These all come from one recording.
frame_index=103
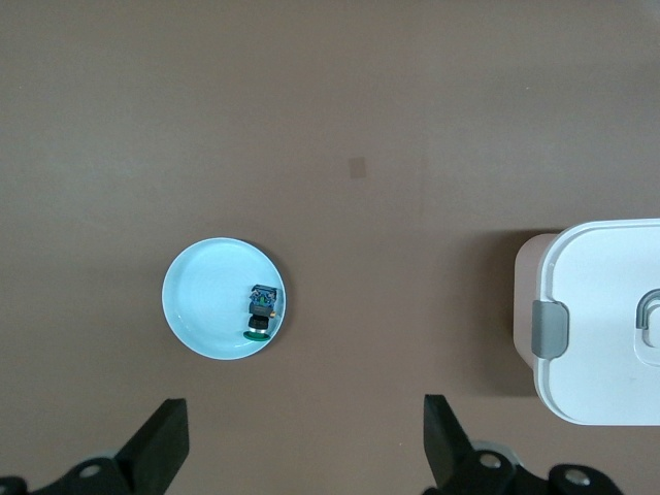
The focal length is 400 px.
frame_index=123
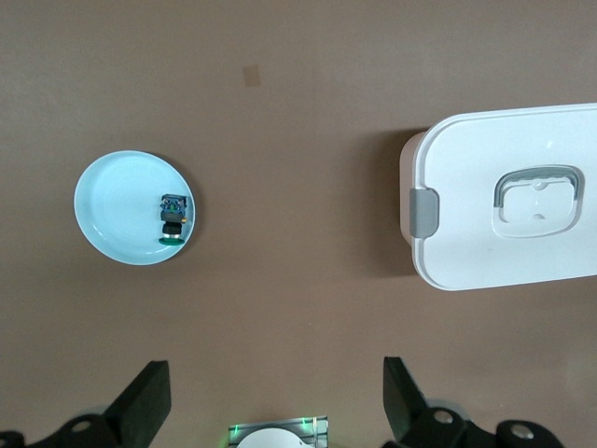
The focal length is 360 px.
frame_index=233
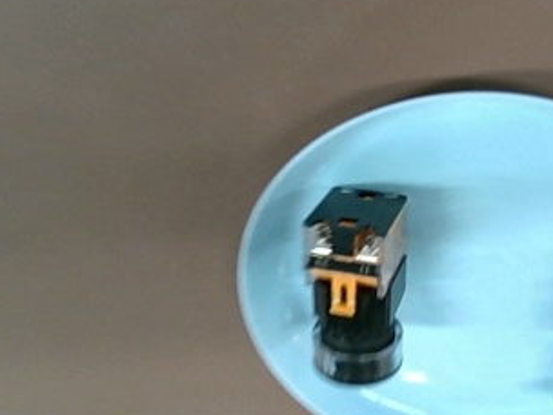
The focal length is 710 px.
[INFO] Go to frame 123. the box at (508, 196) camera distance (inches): 18
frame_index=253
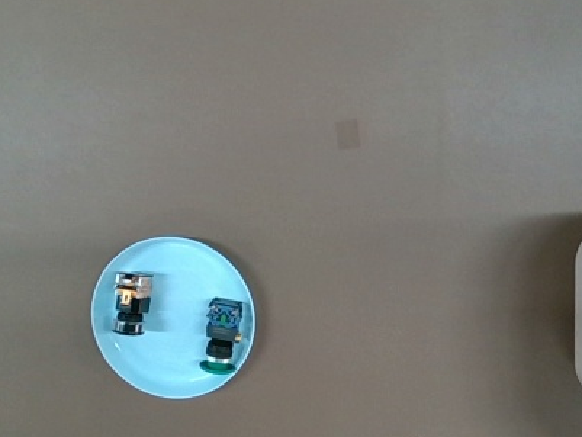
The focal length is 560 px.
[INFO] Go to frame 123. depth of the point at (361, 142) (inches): 23
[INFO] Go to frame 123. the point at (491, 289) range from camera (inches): 27
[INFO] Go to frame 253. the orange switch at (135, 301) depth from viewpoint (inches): 23
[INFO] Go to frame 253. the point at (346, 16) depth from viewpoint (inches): 23
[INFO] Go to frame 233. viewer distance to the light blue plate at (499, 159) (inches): 9
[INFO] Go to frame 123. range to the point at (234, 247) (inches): 24
